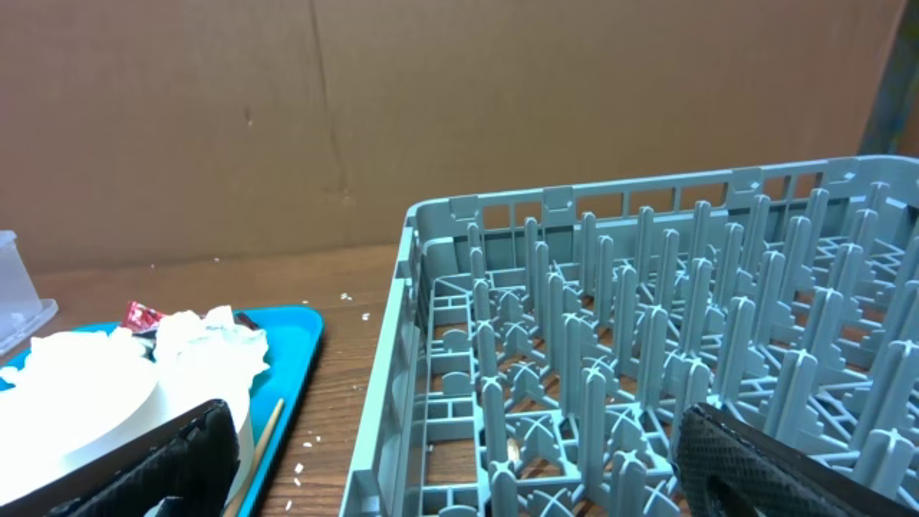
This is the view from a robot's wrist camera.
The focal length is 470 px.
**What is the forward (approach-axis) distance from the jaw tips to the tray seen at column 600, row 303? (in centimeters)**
28 cm in the pointing direction.

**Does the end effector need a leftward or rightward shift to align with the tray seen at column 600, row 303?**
For the tray seen at column 600, row 303, it's right.

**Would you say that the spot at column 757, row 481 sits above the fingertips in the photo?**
No.

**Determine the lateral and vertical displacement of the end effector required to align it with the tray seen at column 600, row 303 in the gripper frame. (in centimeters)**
You'd move 12 cm right and 13 cm down.

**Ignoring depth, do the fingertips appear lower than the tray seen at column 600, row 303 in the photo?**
Yes.

